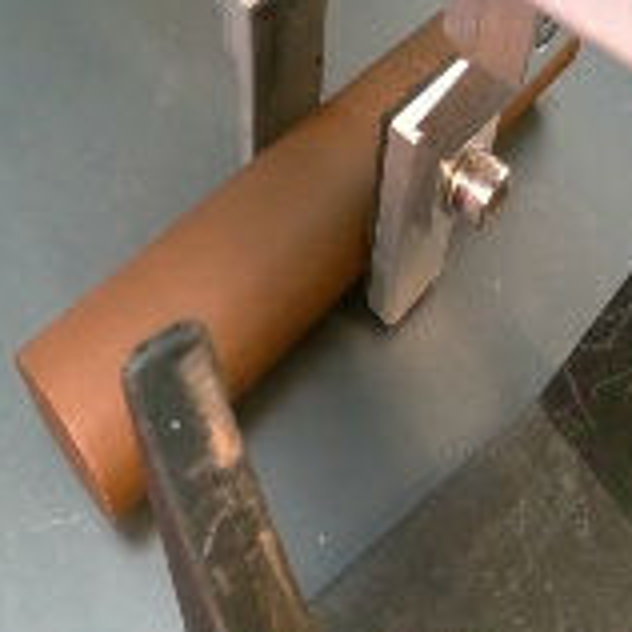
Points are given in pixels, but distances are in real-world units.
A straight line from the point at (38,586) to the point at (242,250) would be 6 cm long.
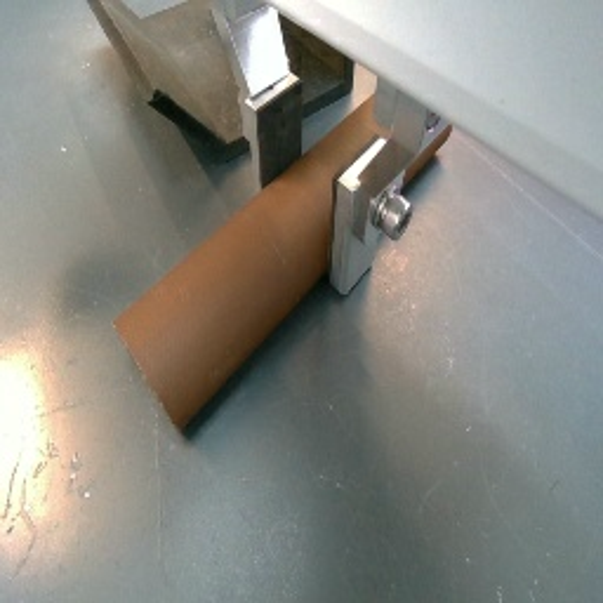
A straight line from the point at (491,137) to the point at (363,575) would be 9 cm long.
